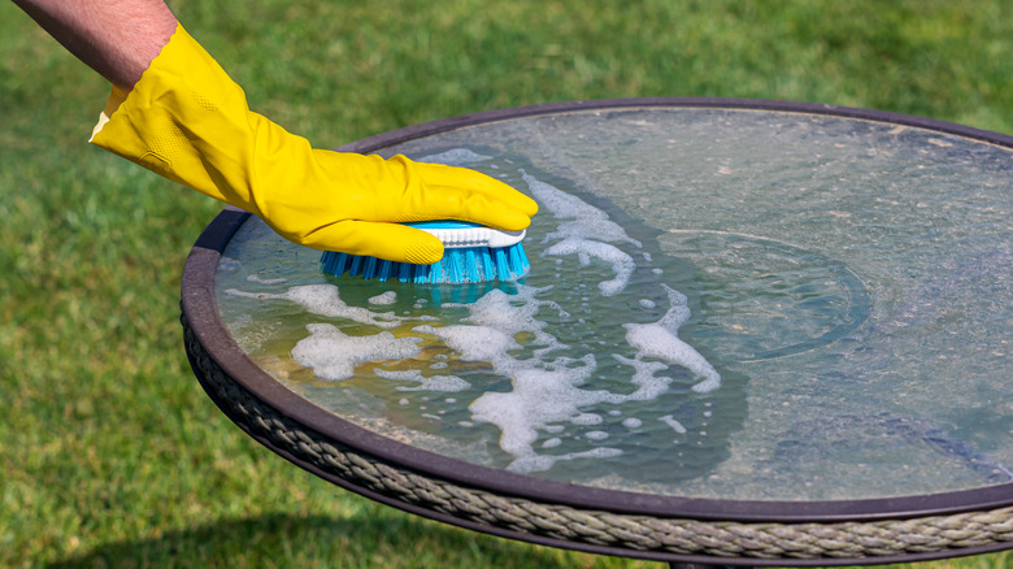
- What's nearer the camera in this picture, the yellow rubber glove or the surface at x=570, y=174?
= yellow rubber glove
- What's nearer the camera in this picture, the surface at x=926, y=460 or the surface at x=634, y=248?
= surface at x=926, y=460
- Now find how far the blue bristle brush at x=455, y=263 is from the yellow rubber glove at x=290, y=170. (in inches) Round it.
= 5
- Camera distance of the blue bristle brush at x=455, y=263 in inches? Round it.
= 44
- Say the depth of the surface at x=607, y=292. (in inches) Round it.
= 43
